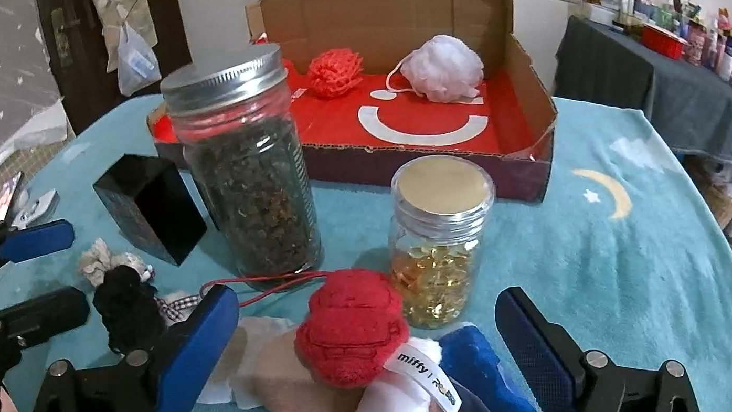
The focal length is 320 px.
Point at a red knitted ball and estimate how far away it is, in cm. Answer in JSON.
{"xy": [334, 72], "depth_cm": 35.6}
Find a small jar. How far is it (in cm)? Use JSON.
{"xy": [442, 196], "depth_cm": 11.5}
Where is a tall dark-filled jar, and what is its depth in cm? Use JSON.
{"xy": [232, 119], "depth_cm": 11.3}
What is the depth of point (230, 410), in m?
0.122
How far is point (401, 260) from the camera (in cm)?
13.3
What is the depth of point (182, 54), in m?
1.422
